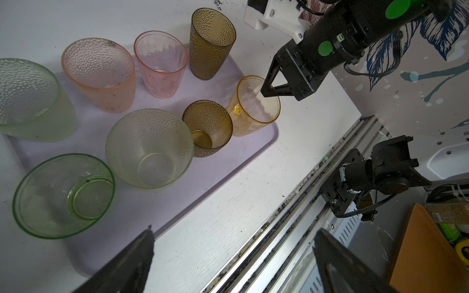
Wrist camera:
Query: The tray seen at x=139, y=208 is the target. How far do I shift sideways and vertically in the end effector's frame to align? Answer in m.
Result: The sideways and vertical offset from the gripper's axis to the tray seen at x=139, y=208 is 0.134 m to the left and 0.098 m down.
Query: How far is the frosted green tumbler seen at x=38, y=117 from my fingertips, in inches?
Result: The frosted green tumbler seen at x=38, y=117 is 8.7 in away.
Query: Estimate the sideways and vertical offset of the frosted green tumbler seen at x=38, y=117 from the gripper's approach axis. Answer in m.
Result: The sideways and vertical offset from the gripper's axis to the frosted green tumbler seen at x=38, y=117 is 0.195 m to the left and 0.034 m up.
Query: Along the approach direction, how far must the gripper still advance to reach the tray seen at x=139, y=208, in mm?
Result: About 114 mm along the axis.
